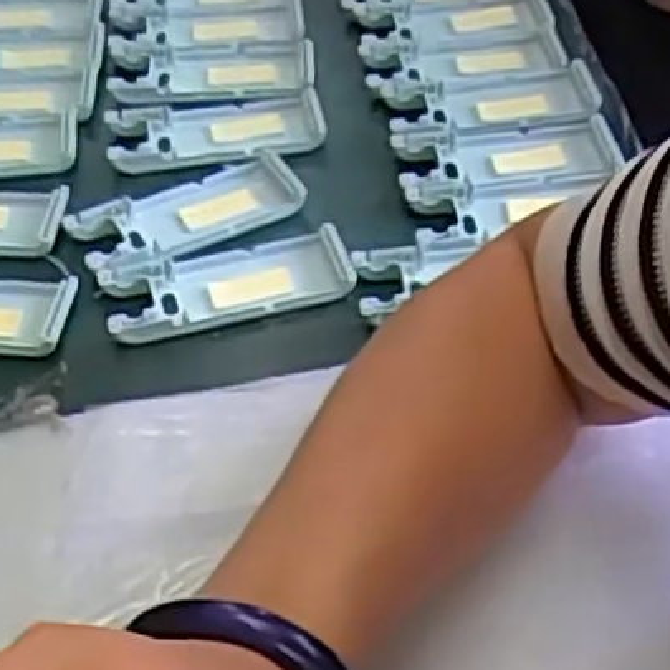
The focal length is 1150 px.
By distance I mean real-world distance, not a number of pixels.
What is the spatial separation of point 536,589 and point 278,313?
6.91 inches

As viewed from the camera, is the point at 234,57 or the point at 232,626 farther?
the point at 234,57

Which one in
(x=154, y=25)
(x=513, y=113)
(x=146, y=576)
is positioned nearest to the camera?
(x=146, y=576)

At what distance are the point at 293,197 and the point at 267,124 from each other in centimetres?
5.9

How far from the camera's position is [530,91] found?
589 millimetres

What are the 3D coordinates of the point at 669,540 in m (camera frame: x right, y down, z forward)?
(0.117, 0.071, 0.394)

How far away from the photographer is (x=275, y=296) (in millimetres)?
495

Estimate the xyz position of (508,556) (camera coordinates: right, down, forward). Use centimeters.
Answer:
(5.9, 7.6, 38.8)

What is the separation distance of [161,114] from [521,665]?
34.6 centimetres

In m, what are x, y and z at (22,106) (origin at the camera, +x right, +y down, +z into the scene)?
(-0.158, -0.116, 0.598)

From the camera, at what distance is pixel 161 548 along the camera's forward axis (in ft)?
1.305

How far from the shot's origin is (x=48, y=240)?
1.712ft

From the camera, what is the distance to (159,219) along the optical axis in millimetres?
532

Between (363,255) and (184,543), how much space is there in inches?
6.35

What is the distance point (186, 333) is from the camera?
485mm

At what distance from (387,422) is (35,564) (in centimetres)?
14.0

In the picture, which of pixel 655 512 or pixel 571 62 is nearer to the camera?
pixel 655 512

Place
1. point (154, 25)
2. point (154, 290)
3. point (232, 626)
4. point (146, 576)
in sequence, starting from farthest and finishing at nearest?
point (154, 25)
point (154, 290)
point (146, 576)
point (232, 626)

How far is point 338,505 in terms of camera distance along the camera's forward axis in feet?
1.010

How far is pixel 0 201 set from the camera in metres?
0.549

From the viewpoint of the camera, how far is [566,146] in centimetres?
55.7

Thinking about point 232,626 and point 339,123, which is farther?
point 339,123

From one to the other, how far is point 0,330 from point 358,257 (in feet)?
0.500
